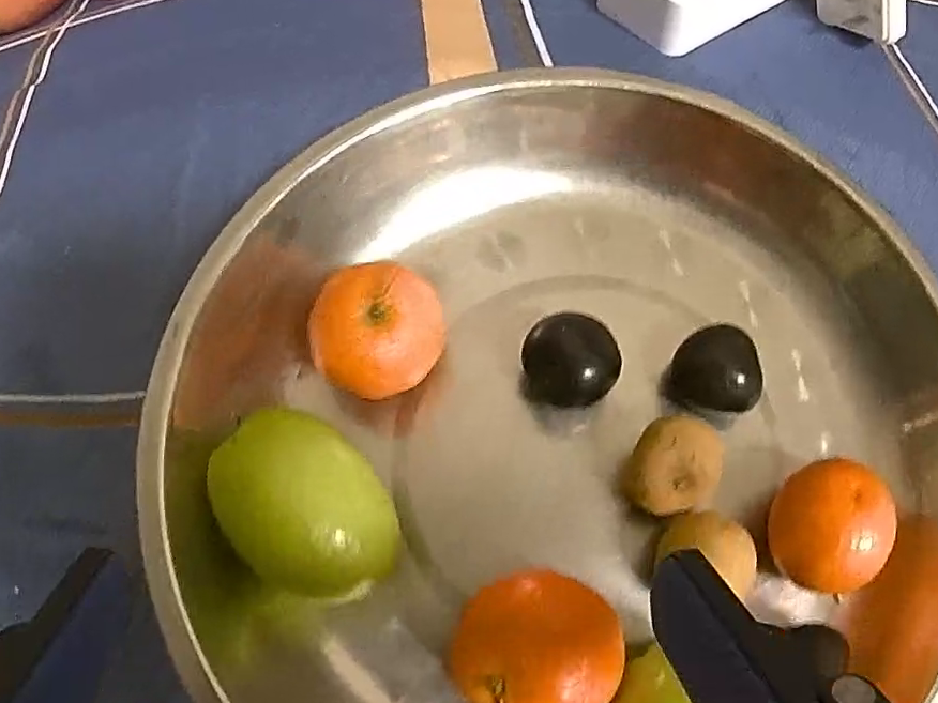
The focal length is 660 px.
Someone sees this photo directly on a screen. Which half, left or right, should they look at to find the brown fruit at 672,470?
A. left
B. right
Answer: B
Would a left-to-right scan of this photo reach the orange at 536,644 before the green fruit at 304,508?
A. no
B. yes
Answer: A
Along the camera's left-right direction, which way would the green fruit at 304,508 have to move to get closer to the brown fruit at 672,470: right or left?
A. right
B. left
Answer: A
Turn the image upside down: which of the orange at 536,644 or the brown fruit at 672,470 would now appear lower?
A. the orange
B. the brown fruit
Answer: B
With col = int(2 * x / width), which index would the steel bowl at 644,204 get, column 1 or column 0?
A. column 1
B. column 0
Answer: A
